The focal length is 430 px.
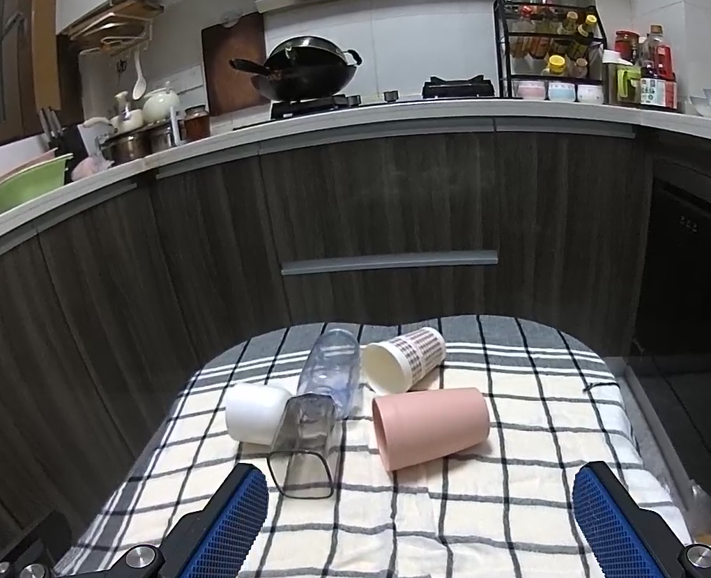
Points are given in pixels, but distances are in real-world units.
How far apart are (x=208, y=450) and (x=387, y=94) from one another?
0.969 meters

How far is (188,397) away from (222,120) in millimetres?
1355

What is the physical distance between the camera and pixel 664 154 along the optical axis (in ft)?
2.544

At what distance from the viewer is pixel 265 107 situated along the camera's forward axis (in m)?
1.555

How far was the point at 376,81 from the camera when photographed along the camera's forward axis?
1.461m

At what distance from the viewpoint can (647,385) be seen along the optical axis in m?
0.928

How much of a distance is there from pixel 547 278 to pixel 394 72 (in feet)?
3.071

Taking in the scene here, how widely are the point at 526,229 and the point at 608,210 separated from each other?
0.737ft

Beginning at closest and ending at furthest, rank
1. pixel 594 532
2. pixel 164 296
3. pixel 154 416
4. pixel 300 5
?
pixel 594 532 < pixel 154 416 < pixel 164 296 < pixel 300 5

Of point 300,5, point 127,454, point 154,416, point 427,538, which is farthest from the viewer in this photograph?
point 300,5

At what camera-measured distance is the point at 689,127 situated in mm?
607

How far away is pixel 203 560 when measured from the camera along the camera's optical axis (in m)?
0.073

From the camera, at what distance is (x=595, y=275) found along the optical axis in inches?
40.25

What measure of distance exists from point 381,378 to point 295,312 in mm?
772

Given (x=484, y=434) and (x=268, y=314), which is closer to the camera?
(x=484, y=434)

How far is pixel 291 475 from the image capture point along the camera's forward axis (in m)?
0.412

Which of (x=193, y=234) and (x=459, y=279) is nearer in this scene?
(x=459, y=279)

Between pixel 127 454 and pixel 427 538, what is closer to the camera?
pixel 427 538

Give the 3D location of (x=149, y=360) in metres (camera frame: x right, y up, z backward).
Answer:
(-0.615, -0.188, -1.157)

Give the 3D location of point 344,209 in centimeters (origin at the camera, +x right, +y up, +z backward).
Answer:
(-3.1, 20.6, -110.2)

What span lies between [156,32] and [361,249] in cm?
137.7

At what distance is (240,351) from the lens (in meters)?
0.678

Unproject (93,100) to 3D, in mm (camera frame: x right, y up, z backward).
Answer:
(-1180, 864, -1514)
